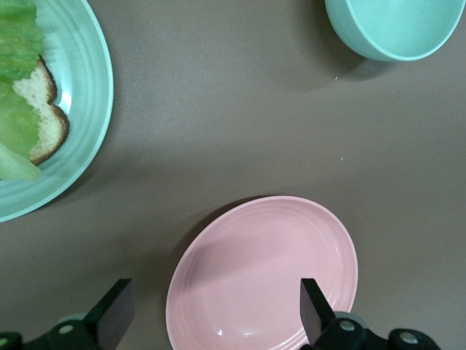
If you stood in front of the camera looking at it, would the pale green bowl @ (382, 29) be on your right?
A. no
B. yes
A

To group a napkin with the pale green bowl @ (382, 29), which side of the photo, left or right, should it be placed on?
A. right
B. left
A

